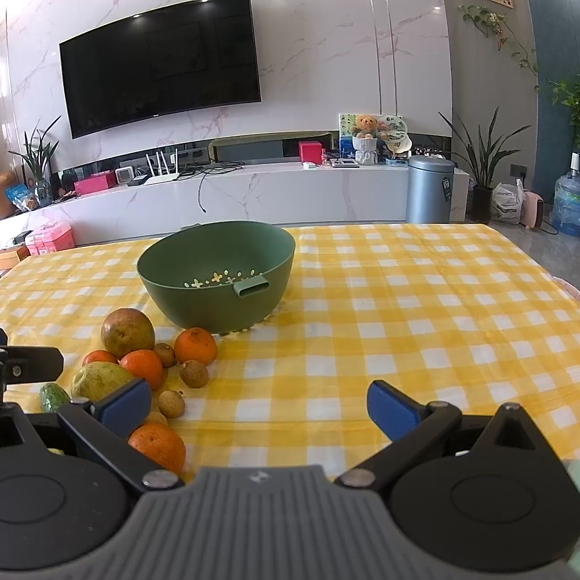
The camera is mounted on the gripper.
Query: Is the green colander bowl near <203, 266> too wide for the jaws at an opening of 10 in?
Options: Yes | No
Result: No
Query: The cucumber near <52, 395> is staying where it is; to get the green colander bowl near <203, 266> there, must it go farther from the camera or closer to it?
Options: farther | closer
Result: closer
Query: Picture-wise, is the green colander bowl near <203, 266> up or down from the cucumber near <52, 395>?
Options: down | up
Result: up
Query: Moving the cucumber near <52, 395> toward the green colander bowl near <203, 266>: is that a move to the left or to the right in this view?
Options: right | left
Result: right
